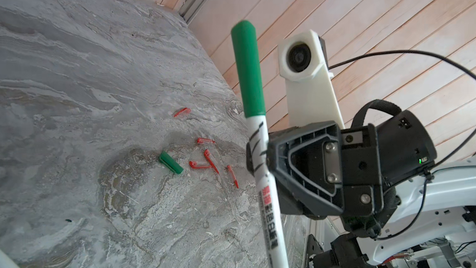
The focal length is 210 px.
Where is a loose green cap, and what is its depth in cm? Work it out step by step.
Pixel: (171, 162)
Opposite edges: (160, 154), (180, 173)
Span in pixels = sqrt((180 - 160)^2 + (173 - 154)^2) = 28 px
Real span ≈ 4.1 cm
Depth = focal length * real span / span in pixels = 210 * 4.1 / 28 = 30.7 cm
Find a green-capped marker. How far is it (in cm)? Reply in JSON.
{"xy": [267, 192], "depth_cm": 11.8}
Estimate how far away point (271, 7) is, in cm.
61.0
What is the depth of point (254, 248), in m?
0.40
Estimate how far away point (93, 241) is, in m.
0.22
